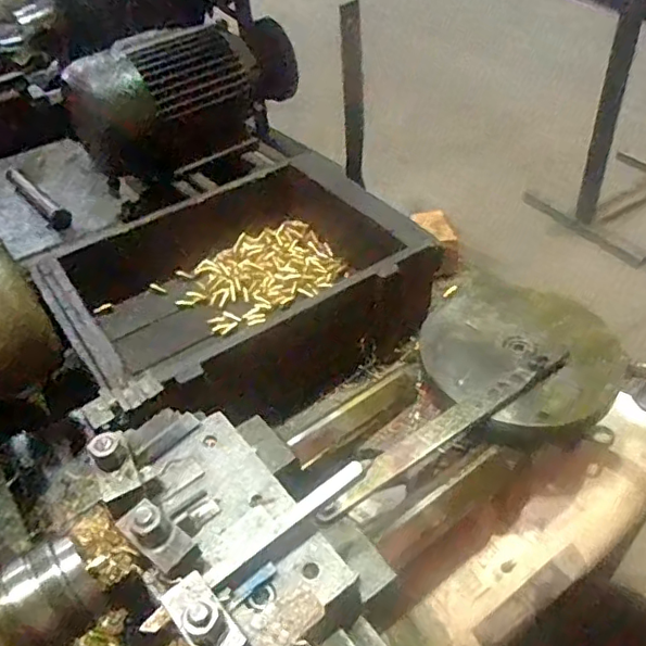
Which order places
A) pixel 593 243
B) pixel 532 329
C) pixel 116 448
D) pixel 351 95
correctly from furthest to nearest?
1. pixel 593 243
2. pixel 351 95
3. pixel 532 329
4. pixel 116 448

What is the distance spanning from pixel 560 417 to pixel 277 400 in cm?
34.5

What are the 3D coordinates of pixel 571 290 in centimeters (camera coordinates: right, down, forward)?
(90.4, -11.8, 221.7)

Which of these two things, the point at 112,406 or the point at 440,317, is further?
the point at 440,317

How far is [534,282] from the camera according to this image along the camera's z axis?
2.218 meters

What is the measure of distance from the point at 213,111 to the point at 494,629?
796mm

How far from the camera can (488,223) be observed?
231.2 cm

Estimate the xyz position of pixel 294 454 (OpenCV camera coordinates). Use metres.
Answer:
(-0.025, 0.116, 0.534)

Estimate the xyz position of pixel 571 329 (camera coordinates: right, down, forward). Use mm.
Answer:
(249, 7, 609)

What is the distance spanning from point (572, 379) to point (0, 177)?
0.888 metres

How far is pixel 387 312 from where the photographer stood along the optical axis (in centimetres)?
78.1

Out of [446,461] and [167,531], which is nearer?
[167,531]

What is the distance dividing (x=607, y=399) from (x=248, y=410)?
1.304ft

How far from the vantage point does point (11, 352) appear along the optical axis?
1.951ft

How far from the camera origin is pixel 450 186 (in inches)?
94.14

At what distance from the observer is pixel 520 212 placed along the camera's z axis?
2301 millimetres

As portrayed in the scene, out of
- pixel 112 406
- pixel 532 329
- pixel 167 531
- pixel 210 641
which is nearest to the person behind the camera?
pixel 210 641

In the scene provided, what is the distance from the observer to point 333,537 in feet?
1.513

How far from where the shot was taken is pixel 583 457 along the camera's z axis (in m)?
0.626

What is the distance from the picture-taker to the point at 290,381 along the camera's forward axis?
764 mm

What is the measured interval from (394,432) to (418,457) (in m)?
0.085

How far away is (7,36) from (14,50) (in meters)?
0.025

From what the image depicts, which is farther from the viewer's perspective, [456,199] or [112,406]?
[456,199]
